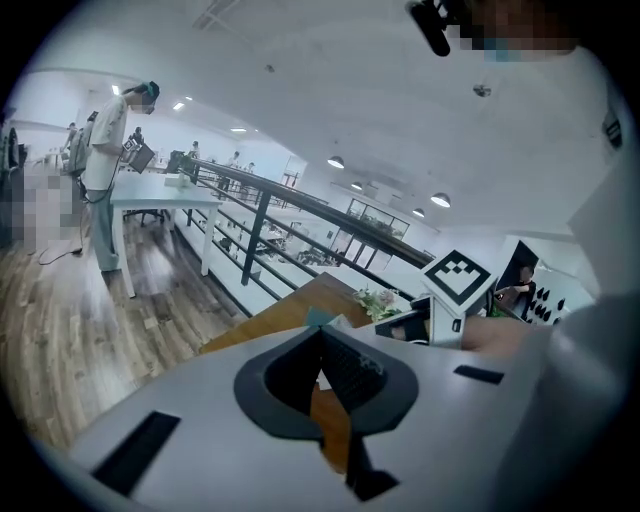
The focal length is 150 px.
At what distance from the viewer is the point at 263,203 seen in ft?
3.308

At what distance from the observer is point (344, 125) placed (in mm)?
3365

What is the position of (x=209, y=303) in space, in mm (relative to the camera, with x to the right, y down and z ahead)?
(-881, 407, 1035)

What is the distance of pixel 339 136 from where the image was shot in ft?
12.735

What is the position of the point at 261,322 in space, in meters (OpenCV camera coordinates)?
(-0.138, 0.168, 0.335)

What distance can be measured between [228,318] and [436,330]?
4.210 feet

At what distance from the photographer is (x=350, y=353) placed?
73 millimetres

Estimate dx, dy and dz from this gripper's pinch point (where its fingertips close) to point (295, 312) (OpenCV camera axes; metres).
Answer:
(-0.074, 0.116, 0.302)

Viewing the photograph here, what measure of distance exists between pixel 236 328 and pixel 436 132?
4162mm

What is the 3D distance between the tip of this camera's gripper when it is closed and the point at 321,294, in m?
0.446

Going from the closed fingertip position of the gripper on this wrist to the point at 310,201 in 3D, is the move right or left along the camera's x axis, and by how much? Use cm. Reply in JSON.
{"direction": "left", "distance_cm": 5.5}

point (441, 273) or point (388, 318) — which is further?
point (388, 318)

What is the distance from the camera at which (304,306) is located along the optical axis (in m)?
0.451

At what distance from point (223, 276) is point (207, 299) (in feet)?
0.855

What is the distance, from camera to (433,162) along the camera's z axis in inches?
114.67

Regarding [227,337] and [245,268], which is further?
[245,268]

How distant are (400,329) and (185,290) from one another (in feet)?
4.939

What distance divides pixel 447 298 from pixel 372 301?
475mm

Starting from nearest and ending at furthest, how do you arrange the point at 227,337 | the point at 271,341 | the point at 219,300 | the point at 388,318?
1. the point at 271,341
2. the point at 388,318
3. the point at 227,337
4. the point at 219,300

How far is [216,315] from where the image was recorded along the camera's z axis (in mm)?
978

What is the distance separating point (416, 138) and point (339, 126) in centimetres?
208.9

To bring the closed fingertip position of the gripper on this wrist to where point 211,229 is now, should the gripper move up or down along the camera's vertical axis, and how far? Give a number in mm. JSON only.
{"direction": "up", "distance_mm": 252}

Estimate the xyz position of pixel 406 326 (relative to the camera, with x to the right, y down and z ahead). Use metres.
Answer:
(0.093, 0.078, 0.138)

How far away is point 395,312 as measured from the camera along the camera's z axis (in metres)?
0.477

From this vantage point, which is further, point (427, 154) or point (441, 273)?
point (427, 154)

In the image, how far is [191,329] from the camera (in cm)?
77.8

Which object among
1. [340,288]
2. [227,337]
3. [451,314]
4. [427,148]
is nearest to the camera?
[451,314]
